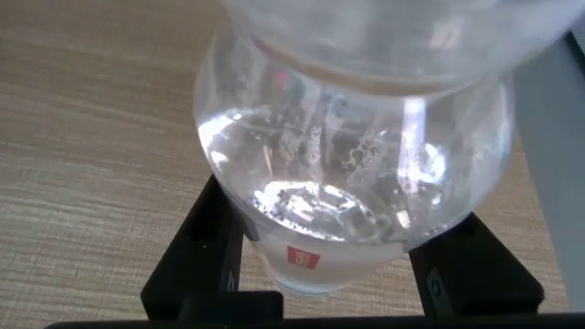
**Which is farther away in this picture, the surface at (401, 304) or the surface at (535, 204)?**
the surface at (535, 204)

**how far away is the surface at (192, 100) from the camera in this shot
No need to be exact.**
23 cm

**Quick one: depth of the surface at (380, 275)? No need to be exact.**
20 cm

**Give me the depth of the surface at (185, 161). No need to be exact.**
20 cm

